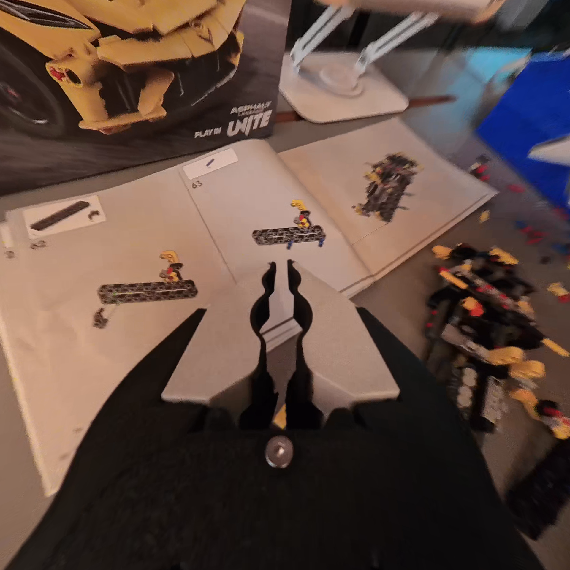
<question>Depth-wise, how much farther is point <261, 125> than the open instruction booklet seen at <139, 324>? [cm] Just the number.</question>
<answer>10.3</answer>
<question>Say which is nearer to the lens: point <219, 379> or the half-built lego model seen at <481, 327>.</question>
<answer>point <219, 379></answer>
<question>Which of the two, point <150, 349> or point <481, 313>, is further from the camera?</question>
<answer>point <481, 313></answer>
